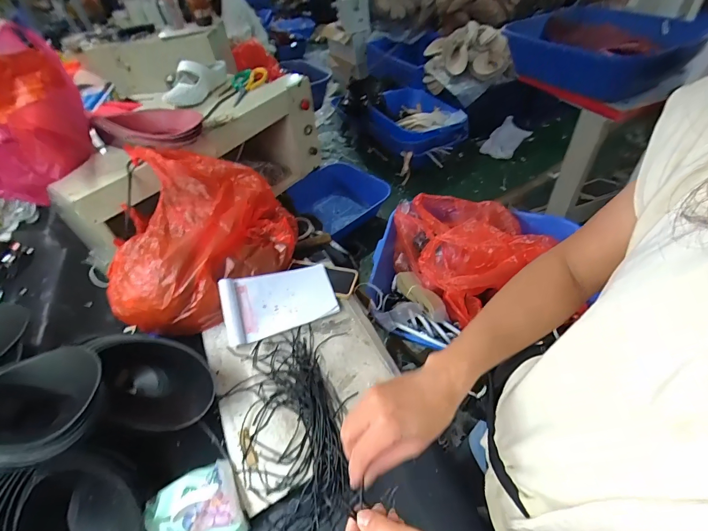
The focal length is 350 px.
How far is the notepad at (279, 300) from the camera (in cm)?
72.1
